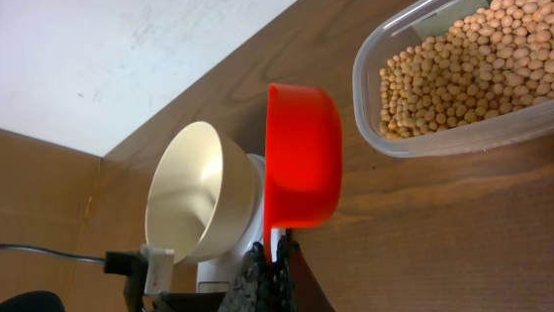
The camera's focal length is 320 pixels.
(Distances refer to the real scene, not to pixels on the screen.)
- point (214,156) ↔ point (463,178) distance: 27.7 cm
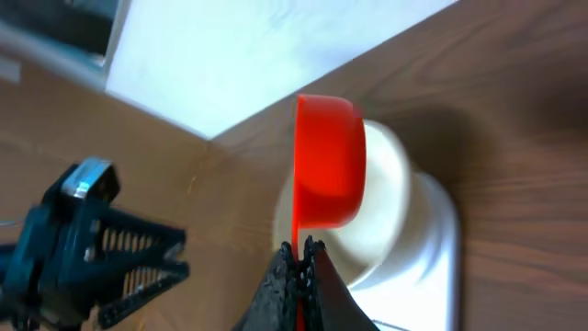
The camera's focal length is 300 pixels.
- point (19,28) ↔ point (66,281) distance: 93.4 cm
